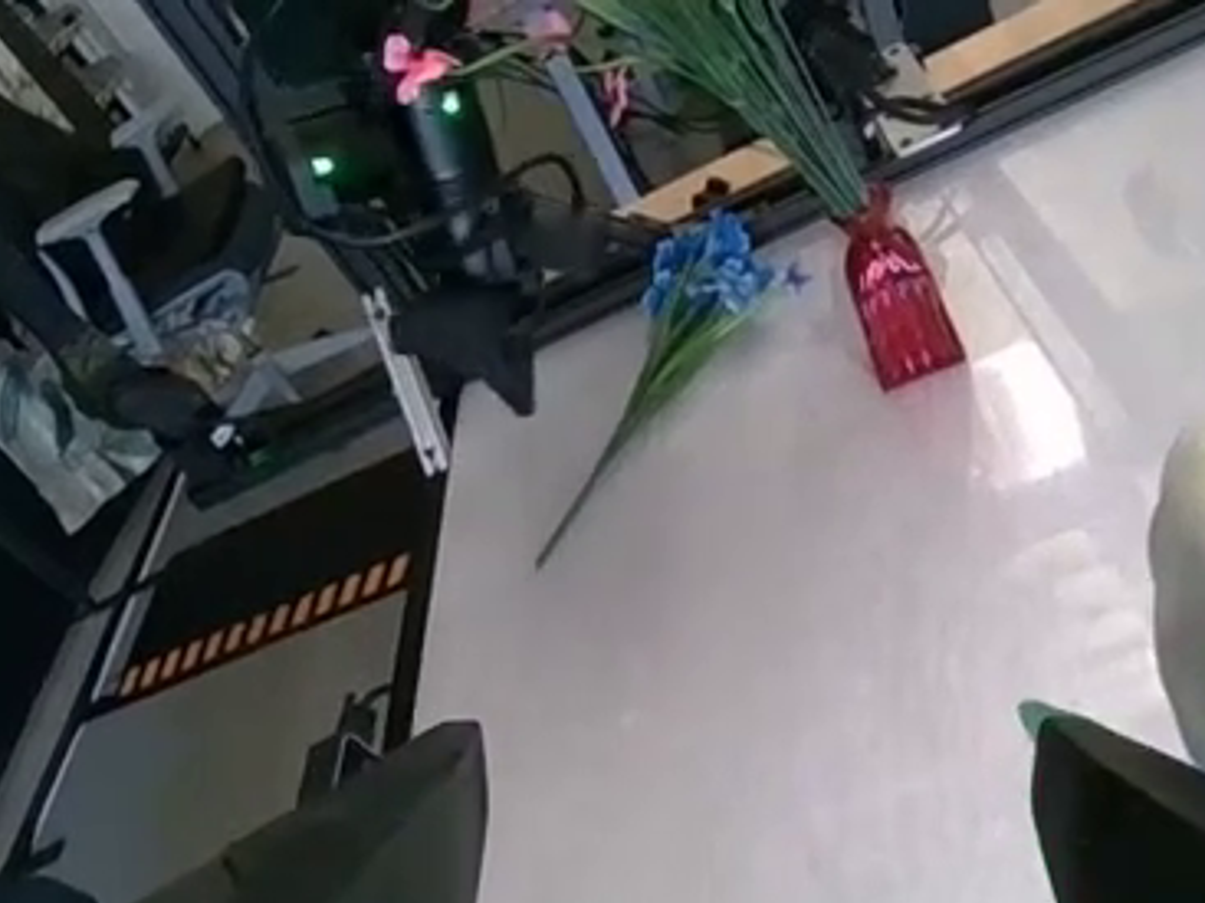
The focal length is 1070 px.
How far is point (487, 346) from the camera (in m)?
0.60
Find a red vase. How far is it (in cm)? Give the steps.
Pixel: (914, 343)
Edges: (855, 299), (931, 270)
Span in the image = √((931 − 855)² + (299 − 270)²) = 81 px
Physical span ≈ 4.6 cm
Distance from the camera = focal length × physical span / span in the image = 1070 × 4.6 / 81 = 60.8 cm
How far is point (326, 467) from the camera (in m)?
2.81
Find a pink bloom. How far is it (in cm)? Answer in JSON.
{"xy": [425, 67], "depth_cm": 53.4}
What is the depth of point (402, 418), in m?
0.90
